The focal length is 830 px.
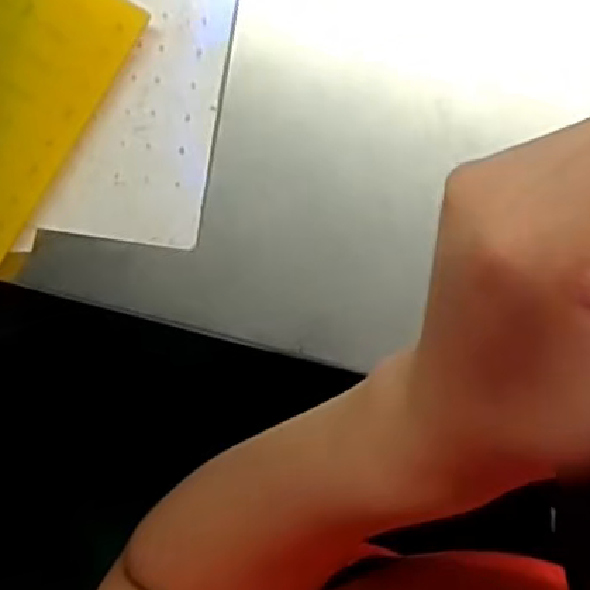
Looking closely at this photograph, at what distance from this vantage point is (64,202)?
1.509ft

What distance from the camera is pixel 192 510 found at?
34.9 cm

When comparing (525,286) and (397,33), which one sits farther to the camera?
(397,33)

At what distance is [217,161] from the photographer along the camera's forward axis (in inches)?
17.63

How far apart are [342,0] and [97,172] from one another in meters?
0.16

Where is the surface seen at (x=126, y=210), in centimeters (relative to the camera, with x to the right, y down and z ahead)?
(-8.9, -4.6, 45.6)

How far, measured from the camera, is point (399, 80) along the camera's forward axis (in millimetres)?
426

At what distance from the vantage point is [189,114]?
1.474 feet

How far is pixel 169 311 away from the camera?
1.465ft

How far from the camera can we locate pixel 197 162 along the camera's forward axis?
0.45 meters

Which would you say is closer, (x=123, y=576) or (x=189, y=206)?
(x=123, y=576)

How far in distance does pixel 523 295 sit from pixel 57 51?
0.36 meters

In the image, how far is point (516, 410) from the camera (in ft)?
0.63

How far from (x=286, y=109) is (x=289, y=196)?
0.153ft

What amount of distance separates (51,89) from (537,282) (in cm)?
35.8

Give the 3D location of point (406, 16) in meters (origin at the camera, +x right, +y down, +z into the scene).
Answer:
(0.059, -0.149, 0.428)

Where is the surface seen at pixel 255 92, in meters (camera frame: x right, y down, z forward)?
(-0.021, -0.109, 0.443)

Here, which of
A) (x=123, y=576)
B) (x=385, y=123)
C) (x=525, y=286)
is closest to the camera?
(x=525, y=286)

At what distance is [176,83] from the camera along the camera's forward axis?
450 millimetres

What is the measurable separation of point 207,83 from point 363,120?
88 mm

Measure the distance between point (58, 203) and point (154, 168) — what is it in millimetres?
54

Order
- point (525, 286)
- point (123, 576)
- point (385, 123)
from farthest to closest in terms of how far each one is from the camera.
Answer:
point (385, 123) → point (123, 576) → point (525, 286)
